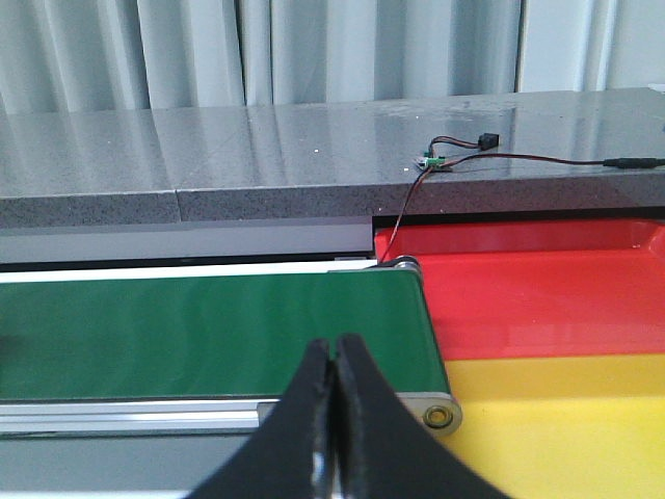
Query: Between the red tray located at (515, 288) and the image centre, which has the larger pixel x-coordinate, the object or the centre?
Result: the object
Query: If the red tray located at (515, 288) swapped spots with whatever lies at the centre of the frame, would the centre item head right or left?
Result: right
